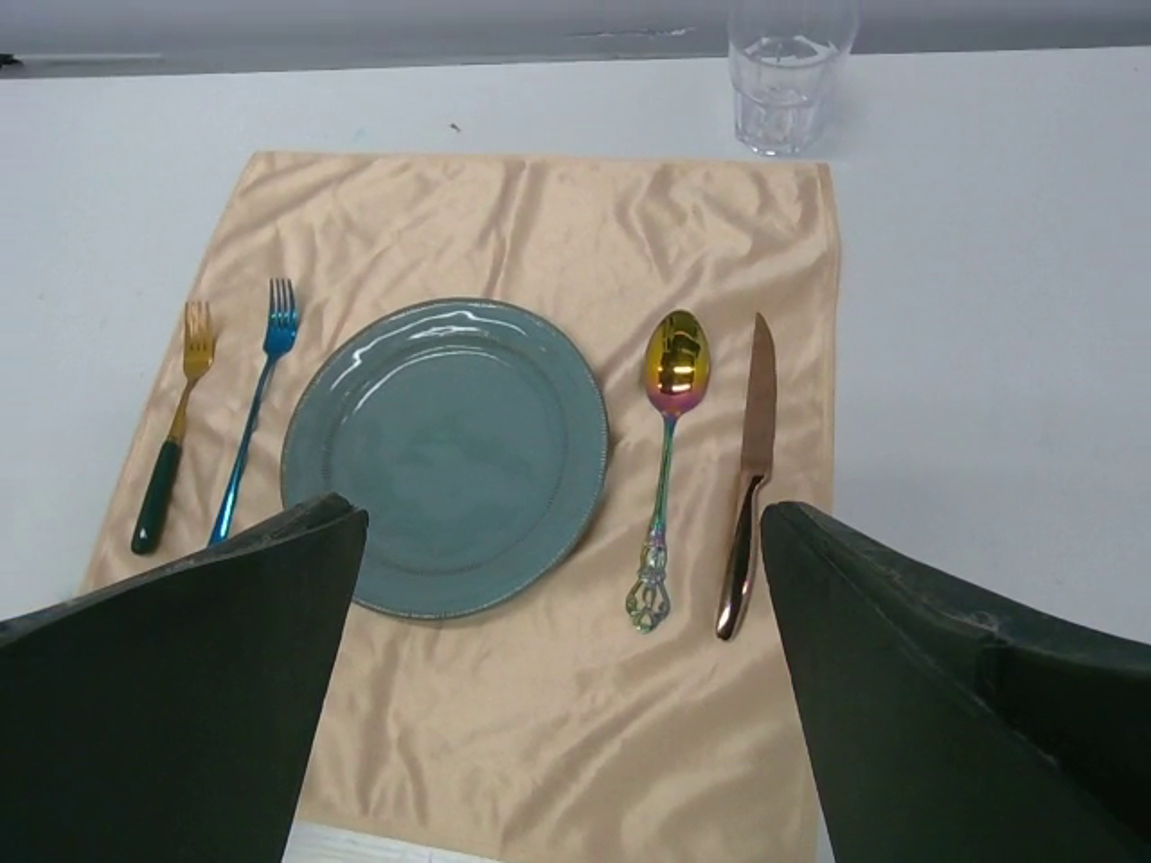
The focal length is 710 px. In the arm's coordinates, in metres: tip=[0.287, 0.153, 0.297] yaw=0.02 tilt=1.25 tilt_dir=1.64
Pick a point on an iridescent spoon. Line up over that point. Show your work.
Iridescent spoon: pixel (662, 468)
Spot straight below the gripper: (640, 639)
Offset right in the picture ≈ 0.018 m
Offset up in the picture ≈ 0.106 m
Picture right, in the arm's axes = (cos(yaw), sin(yaw)) = (cos(0.02), sin(0.02)) = (1.000, 0.020)
Picture up, in the arm's axes = (-sin(yaw), cos(yaw)) = (-0.020, 1.000)
Move = offset right · picture right + offset up · picture up = 0.018 · (1.000, 0.020) + 0.106 · (-0.020, 1.000) = (0.016, 0.106) m
New position = tip + move = (0.287, 0.153) + (0.016, 0.106) = (0.303, 0.259) m
Distance to move = √(0.016² + 0.106²) = 0.107 m
Lined up already (within 0.02 m)? 0.107 ≥ 0.02, so no
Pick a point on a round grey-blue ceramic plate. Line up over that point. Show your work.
Round grey-blue ceramic plate: pixel (445, 453)
Spot straight below the gripper: (640, 639)
Offset right in the picture ≈ -0.126 m
Offset up in the picture ≈ 0.121 m
Picture right, in the arm's axes = (cos(yaw), sin(yaw)) = (cos(0.02), sin(0.02)) = (1.000, 0.020)
Picture up, in the arm's axes = (-sin(yaw), cos(yaw)) = (-0.020, 1.000)
Move = offset right · picture right + offset up · picture up = -0.126 · (1.000, 0.020) + 0.121 · (-0.020, 1.000) = (-0.128, 0.118) m
New position = tip + move = (0.287, 0.153) + (-0.128, 0.118) = (0.159, 0.271) m
Distance to move = √((-0.128)² + 0.118²) = 0.174 m
Lined up already (within 0.02 m)? 0.174 ≥ 0.02, so no
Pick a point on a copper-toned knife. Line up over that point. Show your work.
Copper-toned knife: pixel (747, 477)
Spot straight below the gripper: (640, 639)
Offset right in the picture ≈ 0.070 m
Offset up in the picture ≈ 0.098 m
Picture right, in the arm's axes = (cos(yaw), sin(yaw)) = (cos(0.02), sin(0.02)) = (1.000, 0.020)
Picture up, in the arm's axes = (-sin(yaw), cos(yaw)) = (-0.020, 1.000)
Move = offset right · picture right + offset up · picture up = 0.070 · (1.000, 0.020) + 0.098 · (-0.020, 1.000) = (0.068, 0.099) m
New position = tip + move = (0.287, 0.153) + (0.068, 0.099) = (0.355, 0.252) m
Distance to move = √(0.068² + 0.099²) = 0.120 m
Lined up already (within 0.02 m)? 0.120 ≥ 0.02, so no
